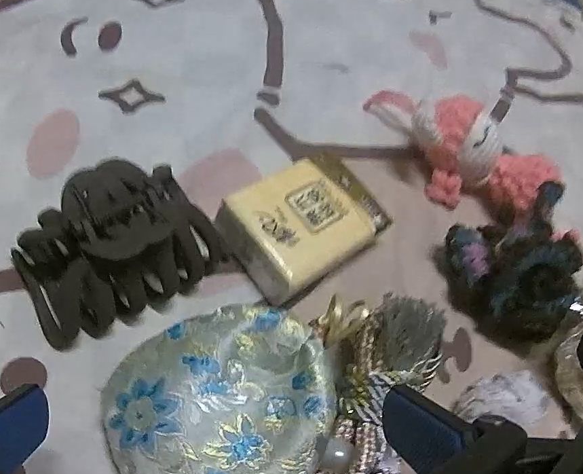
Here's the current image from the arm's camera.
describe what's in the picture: A black claw hair clip, a small yellow box, a shiny fabric item with blue flowers, a pink crochet toy, a dark fuzzy ring and some glittery trinkets lie on a pale printed cloth, with dark blue gripper tips at the bottom edge.
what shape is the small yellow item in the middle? It's a small rectangular block, like a little box.
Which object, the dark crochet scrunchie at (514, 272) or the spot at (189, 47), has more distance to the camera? The spot at (189, 47), by depth.
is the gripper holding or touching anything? doesn't look like it's holding anything
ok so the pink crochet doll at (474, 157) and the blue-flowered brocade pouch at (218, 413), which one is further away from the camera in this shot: That would be the pink crochet doll.
